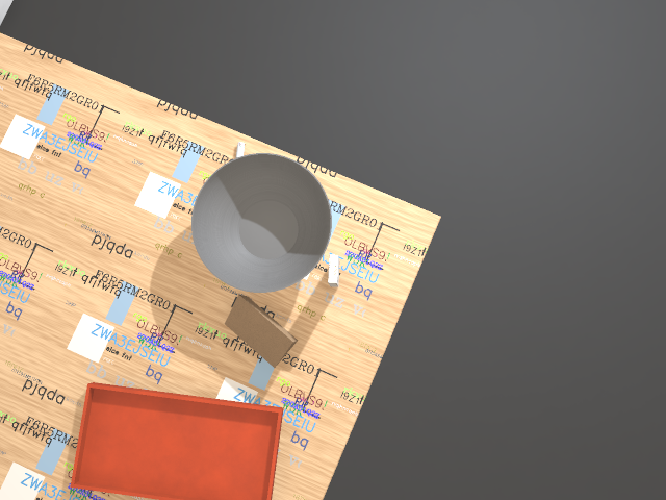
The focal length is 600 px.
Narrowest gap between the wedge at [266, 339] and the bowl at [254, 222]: 1 cm
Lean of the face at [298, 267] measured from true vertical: 38°
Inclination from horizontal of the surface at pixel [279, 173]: 54°
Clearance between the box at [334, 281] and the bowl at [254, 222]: 1 cm
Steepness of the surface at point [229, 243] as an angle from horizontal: 44°
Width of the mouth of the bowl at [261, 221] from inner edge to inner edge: 25 cm
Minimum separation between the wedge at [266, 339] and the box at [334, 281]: 12 cm
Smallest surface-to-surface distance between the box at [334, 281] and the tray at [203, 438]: 25 cm
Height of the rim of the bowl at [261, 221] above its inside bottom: 10 cm
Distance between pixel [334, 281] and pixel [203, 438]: 40 cm
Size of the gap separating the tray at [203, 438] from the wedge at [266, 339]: 7 cm
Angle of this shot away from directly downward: 7°
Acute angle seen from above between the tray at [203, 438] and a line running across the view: 7°
